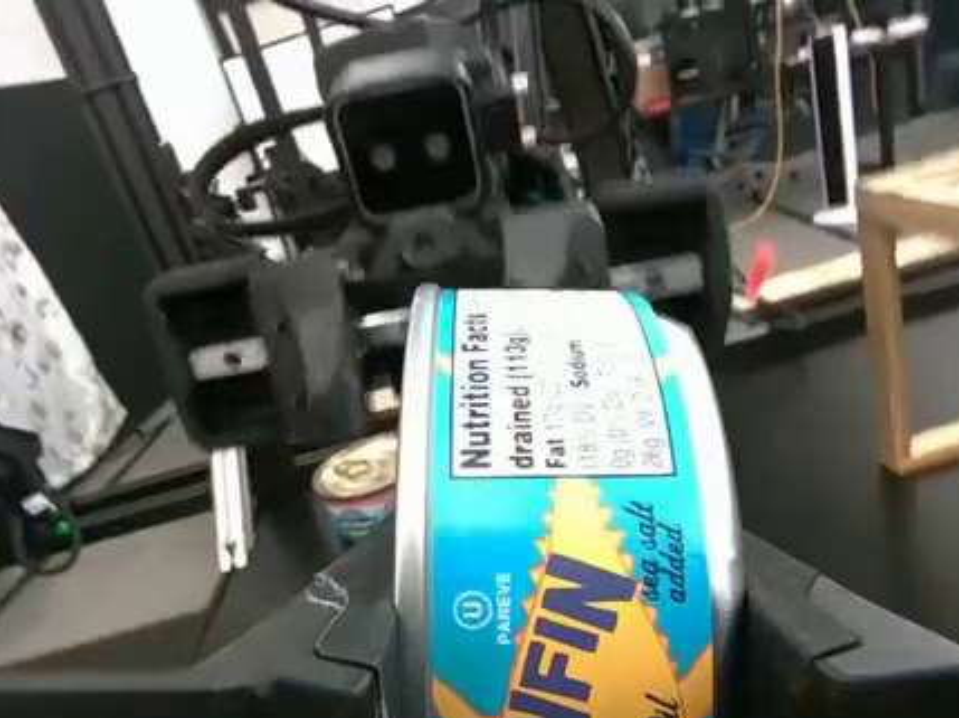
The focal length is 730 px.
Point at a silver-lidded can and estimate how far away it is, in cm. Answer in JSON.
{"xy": [354, 479], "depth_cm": 53.4}
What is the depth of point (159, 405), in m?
3.734
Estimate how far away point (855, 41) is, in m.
3.654
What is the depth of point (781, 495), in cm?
44.2
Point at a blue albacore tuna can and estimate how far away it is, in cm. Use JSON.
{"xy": [568, 533], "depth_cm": 7.2}
